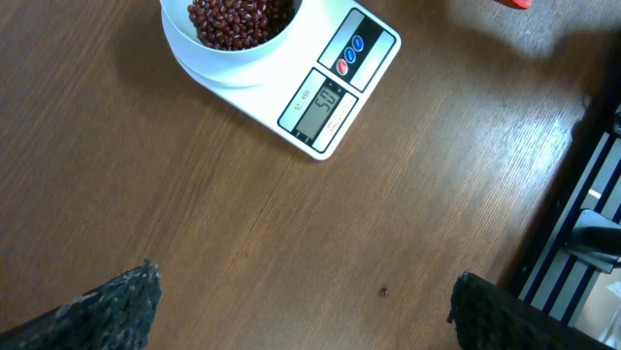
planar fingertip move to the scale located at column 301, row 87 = left: 10 millimeters / up: 14 millimeters
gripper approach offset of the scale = 246 millimeters
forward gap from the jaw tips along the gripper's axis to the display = 241 millimeters
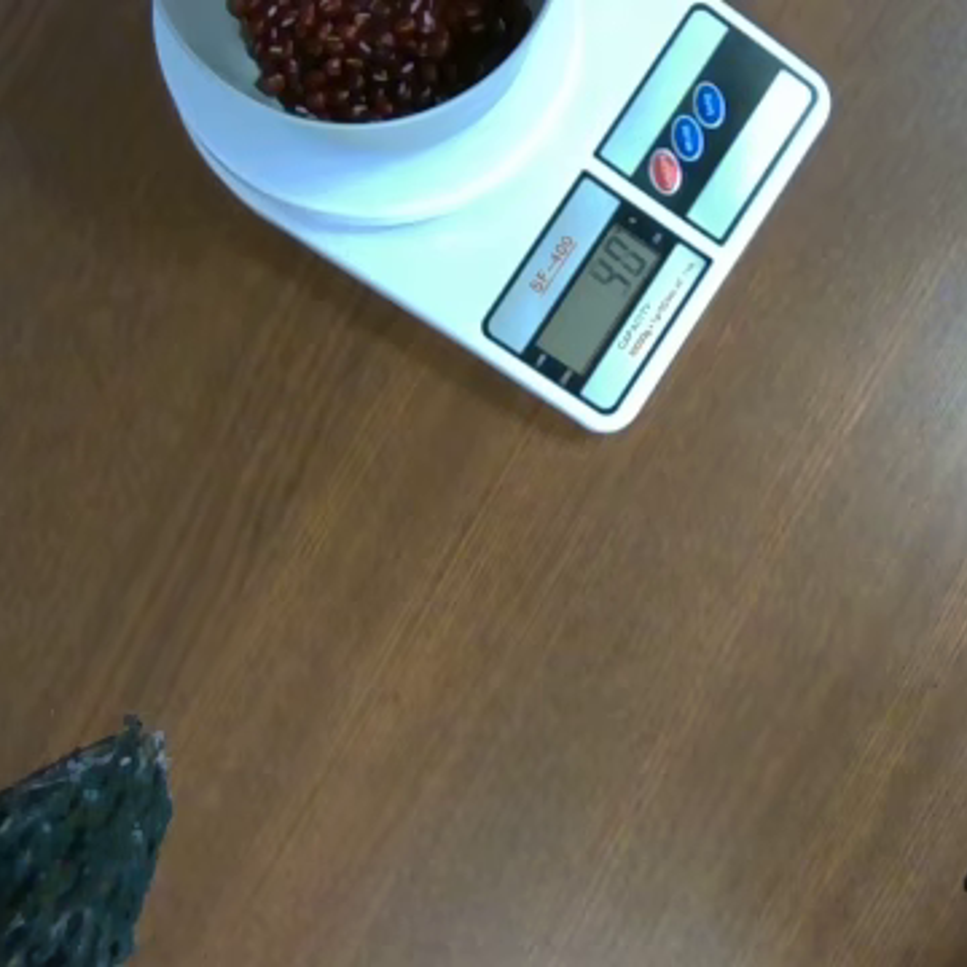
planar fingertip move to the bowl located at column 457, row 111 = left: 38 millimeters / up: 58 millimeters
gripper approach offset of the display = 241 millimeters
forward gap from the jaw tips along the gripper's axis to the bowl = 206 millimeters
